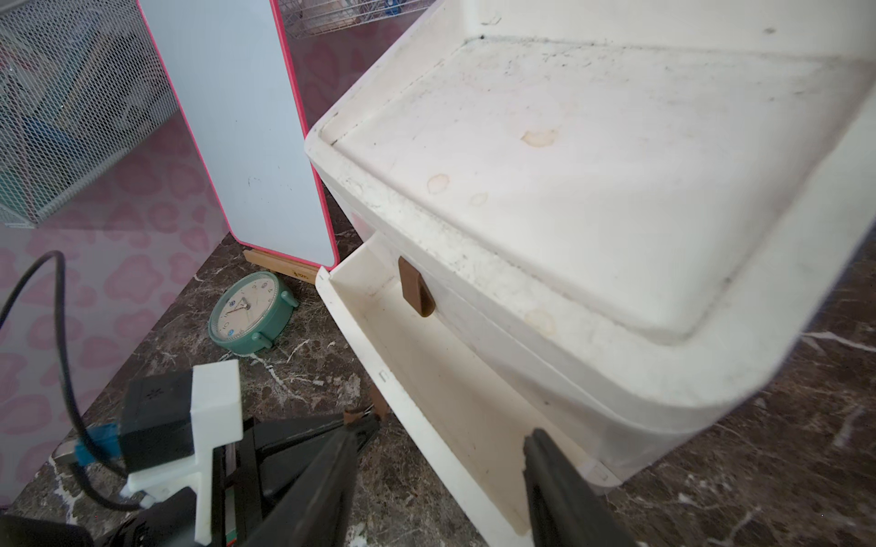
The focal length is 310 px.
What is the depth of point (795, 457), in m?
0.241
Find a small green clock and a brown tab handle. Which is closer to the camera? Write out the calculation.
Small green clock: at (253, 310), depth ~ 47.7 cm
Brown tab handle: at (415, 291), depth ~ 18.1 cm
Compare the depths: 18.1 < 47.7
Closer: brown tab handle
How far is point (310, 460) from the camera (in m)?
0.197
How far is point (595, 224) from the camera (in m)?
0.123
